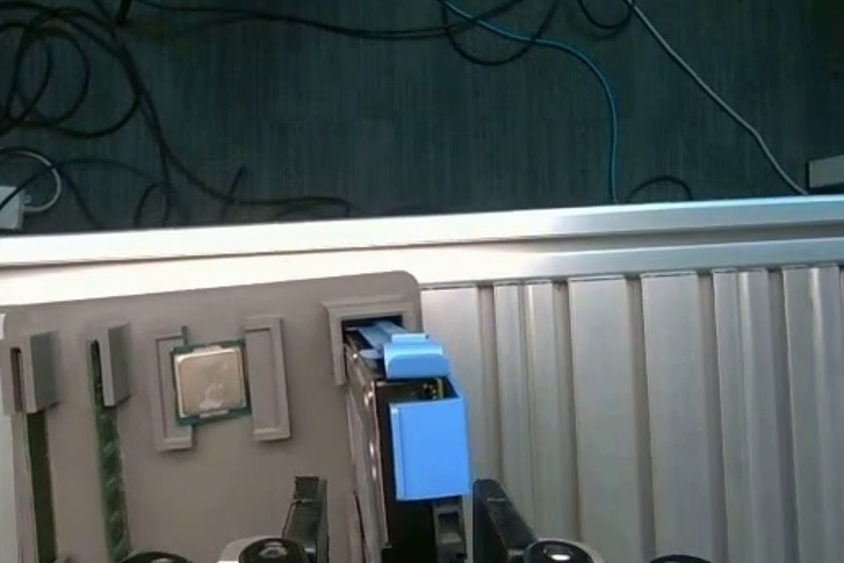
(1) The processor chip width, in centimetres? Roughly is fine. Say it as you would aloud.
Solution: three centimetres
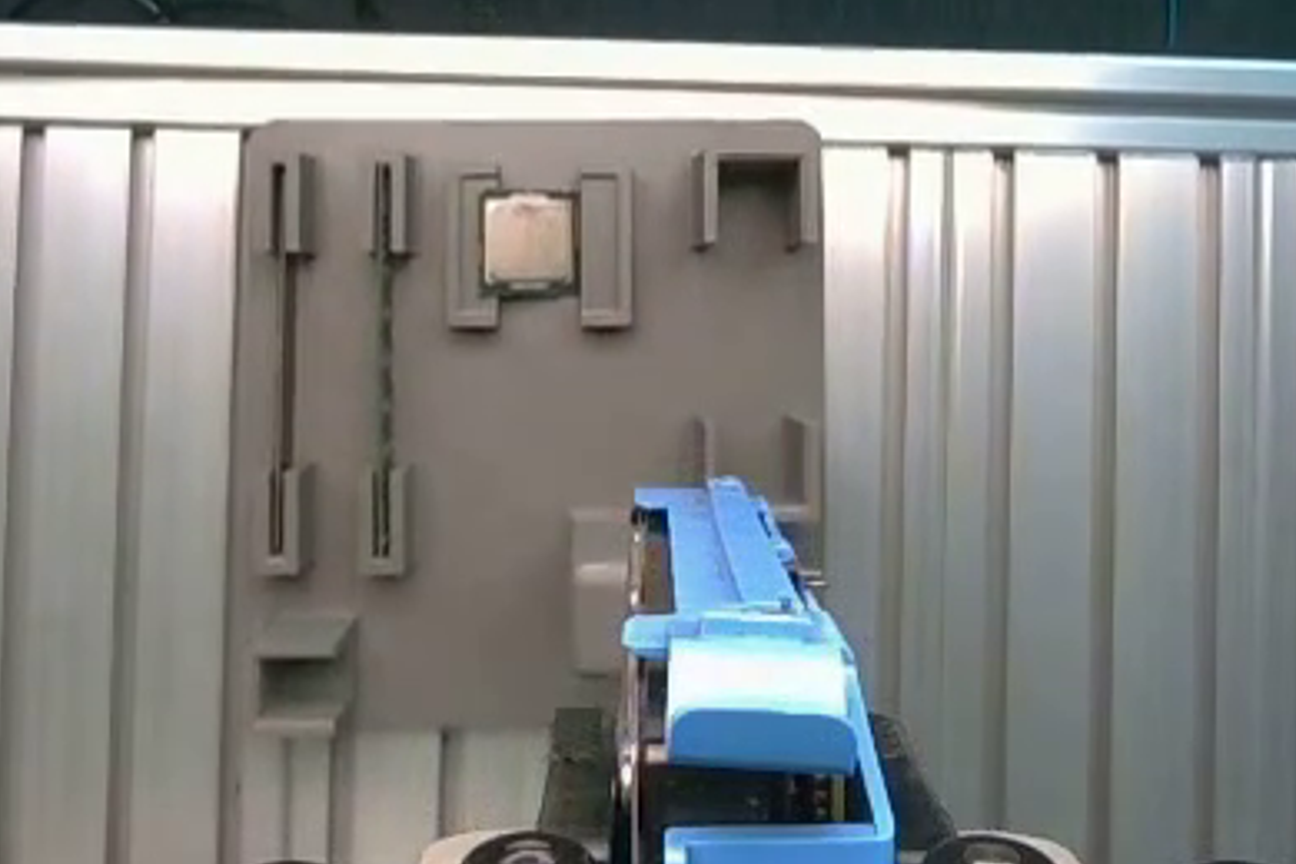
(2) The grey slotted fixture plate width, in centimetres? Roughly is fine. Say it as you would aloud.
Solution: twenty-one centimetres
